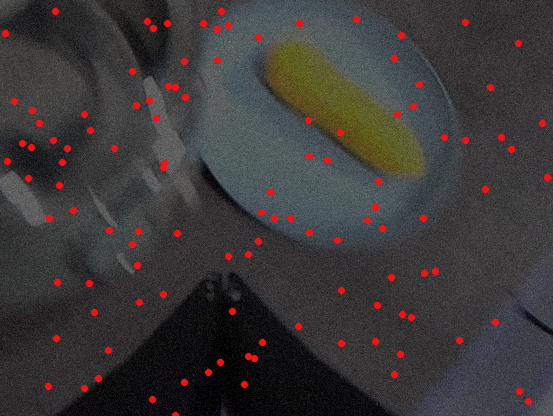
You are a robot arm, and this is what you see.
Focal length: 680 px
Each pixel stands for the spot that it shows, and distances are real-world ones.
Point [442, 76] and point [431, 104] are 4 centimetres apart.
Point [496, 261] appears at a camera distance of 50 centimetres.
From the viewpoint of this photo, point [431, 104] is 52 centimetres away.
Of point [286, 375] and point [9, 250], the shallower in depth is point [286, 375].
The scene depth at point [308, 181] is 48 centimetres.
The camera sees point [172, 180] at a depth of 35 centimetres.
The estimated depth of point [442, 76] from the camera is 55 centimetres.
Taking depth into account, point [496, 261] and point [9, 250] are 33 centimetres apart.
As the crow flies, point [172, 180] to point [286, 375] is 27 centimetres.
